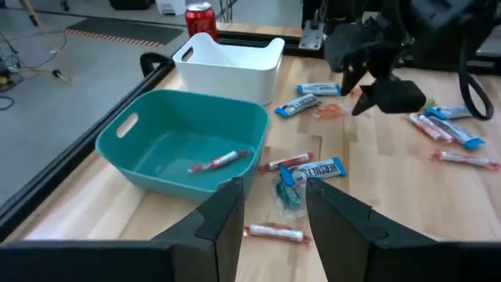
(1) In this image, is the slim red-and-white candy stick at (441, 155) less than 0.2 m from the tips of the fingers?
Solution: no
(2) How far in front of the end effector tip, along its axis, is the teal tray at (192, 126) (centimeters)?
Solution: around 30.3 cm
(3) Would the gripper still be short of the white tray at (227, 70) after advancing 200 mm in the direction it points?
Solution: yes
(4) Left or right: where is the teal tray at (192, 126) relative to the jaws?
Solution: left
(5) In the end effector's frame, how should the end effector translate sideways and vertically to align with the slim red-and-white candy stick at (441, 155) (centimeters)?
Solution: right 27.2 cm, down 9.1 cm
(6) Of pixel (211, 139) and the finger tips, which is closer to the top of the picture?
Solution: pixel (211, 139)
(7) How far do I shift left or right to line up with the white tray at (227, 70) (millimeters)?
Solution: left 55 mm
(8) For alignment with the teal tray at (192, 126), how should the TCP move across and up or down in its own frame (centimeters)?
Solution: left 11.0 cm, down 6.1 cm
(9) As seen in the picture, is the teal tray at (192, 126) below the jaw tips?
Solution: no
